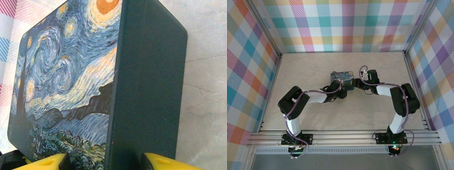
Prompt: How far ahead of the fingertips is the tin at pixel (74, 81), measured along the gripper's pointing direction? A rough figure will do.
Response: Looking down the gripper's axis, the fingertips are behind the tin at pixel (74, 81) by 1 in.

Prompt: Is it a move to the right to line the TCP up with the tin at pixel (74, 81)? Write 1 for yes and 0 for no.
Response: 0

